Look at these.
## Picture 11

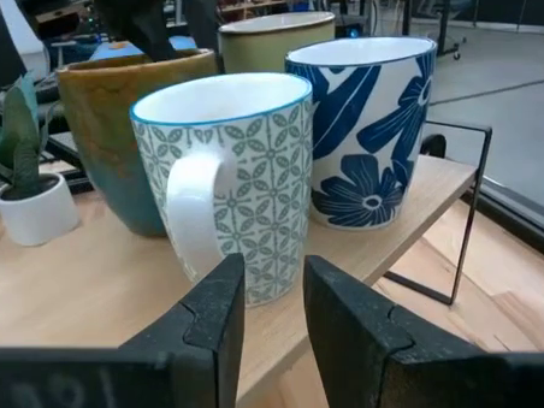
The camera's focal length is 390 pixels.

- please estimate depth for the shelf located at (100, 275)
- 25.0 centimeters
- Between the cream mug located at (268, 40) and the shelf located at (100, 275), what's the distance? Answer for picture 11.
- 21.2 centimeters
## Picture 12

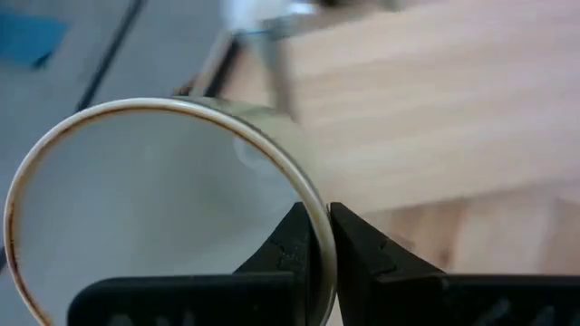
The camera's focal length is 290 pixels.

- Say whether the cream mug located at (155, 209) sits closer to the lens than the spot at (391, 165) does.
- Yes
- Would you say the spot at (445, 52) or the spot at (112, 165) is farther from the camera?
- The spot at (445, 52)
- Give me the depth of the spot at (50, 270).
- 12.1 centimeters
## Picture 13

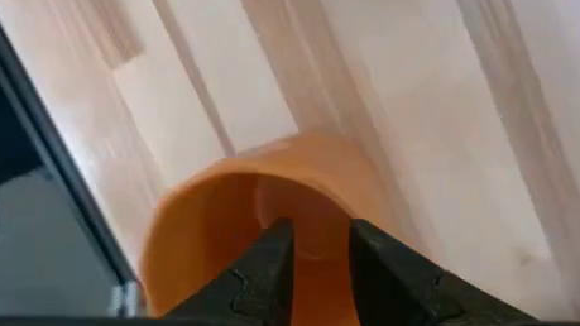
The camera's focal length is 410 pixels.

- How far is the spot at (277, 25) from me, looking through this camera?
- 19.7 centimeters
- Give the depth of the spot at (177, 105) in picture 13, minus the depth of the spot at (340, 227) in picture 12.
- 13.6 centimeters
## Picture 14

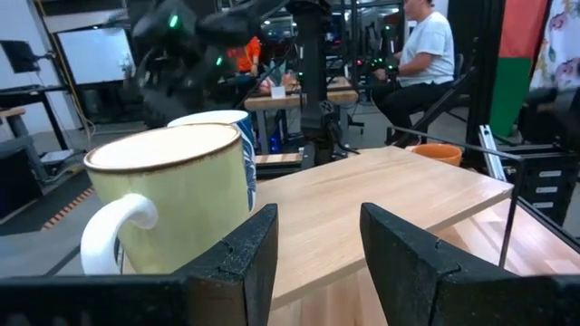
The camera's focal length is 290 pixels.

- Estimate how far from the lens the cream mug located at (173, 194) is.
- 15.8 centimeters
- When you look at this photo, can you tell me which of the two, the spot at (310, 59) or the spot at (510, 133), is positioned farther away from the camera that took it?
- The spot at (510, 133)
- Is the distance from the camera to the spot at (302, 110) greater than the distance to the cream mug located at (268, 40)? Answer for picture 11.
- No
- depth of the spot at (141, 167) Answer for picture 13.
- 23.6 centimeters
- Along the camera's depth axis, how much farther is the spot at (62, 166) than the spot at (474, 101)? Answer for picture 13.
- 6.7 centimeters
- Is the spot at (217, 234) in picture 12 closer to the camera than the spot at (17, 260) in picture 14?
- Yes
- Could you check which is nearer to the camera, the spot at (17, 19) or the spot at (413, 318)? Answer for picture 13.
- The spot at (413, 318)
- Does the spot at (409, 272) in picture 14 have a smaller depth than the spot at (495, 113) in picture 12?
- Yes
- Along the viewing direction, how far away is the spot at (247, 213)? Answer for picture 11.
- 17.9 centimeters
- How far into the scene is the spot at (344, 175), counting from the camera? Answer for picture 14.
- 40.6 centimeters
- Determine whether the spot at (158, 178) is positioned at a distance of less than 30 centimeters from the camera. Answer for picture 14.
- Yes
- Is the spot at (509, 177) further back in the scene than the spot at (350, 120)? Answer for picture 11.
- Yes
